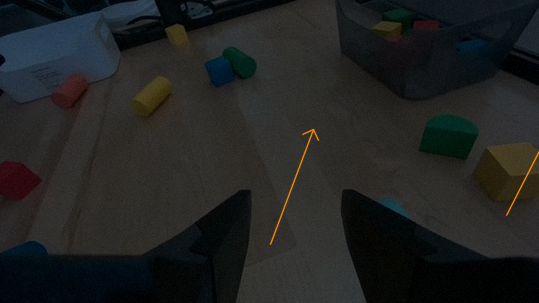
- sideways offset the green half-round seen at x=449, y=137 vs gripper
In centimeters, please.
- right 14.1 cm
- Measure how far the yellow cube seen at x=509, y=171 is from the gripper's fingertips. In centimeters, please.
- 17.5 cm
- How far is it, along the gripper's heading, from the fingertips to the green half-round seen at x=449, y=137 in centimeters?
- 12.4 cm
